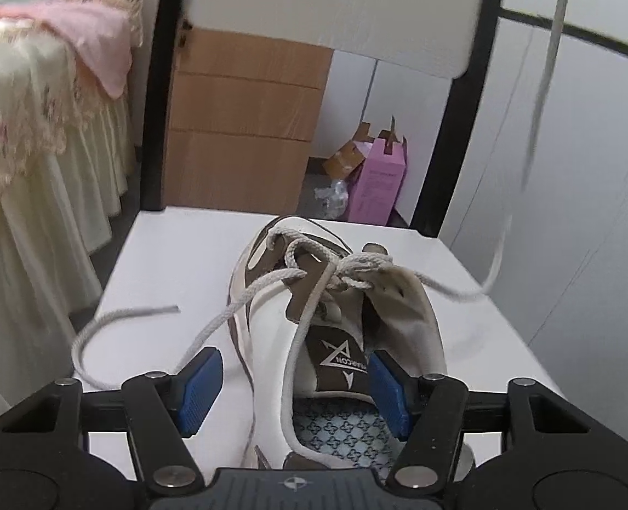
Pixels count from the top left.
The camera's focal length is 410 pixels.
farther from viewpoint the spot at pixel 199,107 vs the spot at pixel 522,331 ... The spot at pixel 199,107.
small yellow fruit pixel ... No small yellow fruit in view.
